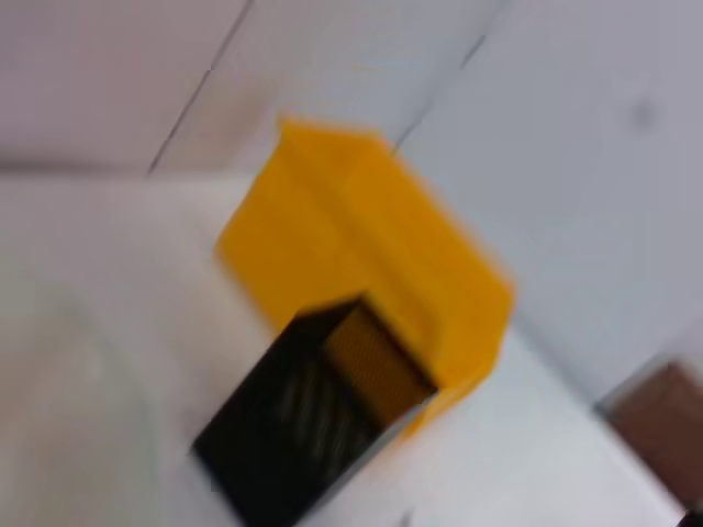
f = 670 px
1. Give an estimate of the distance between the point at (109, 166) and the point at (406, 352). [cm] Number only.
28.3
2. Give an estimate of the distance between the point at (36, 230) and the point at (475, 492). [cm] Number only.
37.1
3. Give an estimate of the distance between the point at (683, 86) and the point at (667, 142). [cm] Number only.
6.2
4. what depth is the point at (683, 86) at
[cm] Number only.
74.2
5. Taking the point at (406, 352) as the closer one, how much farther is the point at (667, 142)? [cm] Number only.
37.7
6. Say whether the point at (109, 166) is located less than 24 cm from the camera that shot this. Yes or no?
No.
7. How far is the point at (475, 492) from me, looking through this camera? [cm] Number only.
52.7
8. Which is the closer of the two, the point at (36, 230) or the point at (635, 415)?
point at (36, 230)
